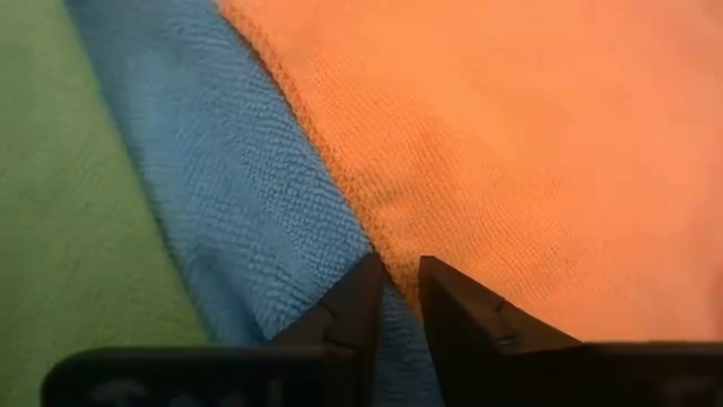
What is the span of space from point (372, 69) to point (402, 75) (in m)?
0.01

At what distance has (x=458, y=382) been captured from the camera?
0.07m

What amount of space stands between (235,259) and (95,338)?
33mm

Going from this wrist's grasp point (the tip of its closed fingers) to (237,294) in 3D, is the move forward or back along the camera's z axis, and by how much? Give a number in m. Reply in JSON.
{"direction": "back", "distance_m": 0.023}

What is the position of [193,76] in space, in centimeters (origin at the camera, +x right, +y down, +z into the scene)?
(-4.4, -3.3, 9.4)

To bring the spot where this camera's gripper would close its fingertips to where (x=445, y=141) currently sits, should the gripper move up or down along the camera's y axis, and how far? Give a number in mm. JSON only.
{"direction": "up", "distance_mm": 38}

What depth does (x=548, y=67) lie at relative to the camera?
14.0 centimetres

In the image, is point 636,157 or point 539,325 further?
point 636,157

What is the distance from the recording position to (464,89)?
124mm

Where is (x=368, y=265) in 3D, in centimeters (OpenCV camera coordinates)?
(0.2, 1.5, 9.4)

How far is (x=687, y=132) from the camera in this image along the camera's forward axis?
0.494ft

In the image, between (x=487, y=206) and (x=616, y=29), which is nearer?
(x=487, y=206)

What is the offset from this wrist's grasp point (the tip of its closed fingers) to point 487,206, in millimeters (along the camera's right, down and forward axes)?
(28, -18, 4)

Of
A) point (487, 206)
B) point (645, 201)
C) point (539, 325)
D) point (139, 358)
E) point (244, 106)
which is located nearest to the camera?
point (139, 358)

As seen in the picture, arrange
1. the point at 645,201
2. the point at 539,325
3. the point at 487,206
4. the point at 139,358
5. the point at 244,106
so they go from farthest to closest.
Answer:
the point at 645,201, the point at 487,206, the point at 244,106, the point at 539,325, the point at 139,358

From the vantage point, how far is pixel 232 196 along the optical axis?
0.09m

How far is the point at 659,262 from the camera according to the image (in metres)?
0.13

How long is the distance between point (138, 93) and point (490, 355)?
102mm

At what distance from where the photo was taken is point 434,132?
11.3 cm

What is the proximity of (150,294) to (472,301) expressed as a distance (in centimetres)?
7.2

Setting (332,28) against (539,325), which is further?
(332,28)

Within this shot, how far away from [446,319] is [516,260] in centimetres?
4.6

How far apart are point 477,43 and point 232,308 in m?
0.12

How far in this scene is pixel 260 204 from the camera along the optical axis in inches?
3.52

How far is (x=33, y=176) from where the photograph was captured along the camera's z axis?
0.268 feet

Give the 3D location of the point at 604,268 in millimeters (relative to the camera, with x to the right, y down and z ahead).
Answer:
(84, 22, 126)

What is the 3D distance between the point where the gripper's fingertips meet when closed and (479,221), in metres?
0.03
